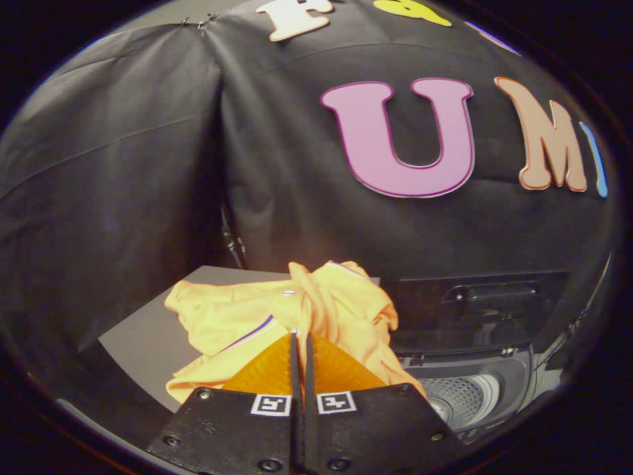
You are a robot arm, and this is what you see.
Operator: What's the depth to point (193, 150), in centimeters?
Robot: Approximately 37.8 centimeters.
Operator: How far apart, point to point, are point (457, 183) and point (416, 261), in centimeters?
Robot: Approximately 22.6 centimeters.
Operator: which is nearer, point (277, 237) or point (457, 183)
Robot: Point (457, 183).
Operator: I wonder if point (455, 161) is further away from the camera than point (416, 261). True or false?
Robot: False.
